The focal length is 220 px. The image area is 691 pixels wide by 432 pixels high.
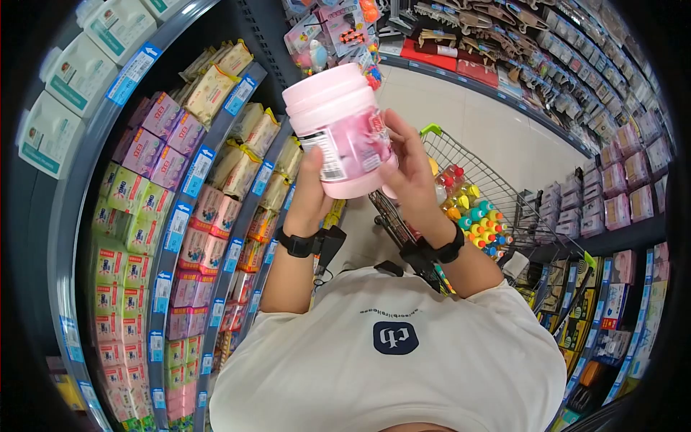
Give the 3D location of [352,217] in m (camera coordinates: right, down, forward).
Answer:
(0.050, 0.026, 1.546)

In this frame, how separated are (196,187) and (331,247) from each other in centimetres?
28.1

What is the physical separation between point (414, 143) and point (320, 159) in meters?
0.115

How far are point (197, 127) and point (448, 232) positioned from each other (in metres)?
0.460

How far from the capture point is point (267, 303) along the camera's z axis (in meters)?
0.352

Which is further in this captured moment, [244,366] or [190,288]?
[190,288]

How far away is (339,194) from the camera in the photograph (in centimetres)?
27.0

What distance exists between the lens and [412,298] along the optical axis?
13.80 inches

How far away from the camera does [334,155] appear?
23.5 cm

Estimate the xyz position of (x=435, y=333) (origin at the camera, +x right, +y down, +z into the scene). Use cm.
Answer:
(11.1, 14.7, 22.7)

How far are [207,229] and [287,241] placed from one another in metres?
0.274

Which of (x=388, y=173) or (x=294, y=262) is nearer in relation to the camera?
(x=388, y=173)

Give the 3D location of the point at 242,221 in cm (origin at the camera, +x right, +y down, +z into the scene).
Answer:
(-27.5, 1.9, 54.8)

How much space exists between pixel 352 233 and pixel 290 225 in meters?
1.246

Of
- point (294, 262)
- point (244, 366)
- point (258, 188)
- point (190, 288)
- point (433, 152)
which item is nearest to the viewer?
point (244, 366)

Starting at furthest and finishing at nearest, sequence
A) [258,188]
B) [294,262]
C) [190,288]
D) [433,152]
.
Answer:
[433,152] → [258,188] → [190,288] → [294,262]

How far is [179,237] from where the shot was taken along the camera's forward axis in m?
0.335

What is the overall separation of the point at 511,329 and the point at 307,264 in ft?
1.061

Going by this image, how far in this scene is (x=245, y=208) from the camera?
21.64 inches

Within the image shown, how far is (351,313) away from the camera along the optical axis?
308 mm

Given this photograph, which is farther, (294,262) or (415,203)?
(294,262)

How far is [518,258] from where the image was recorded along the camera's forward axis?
0.687 metres

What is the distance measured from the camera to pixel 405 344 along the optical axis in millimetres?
225
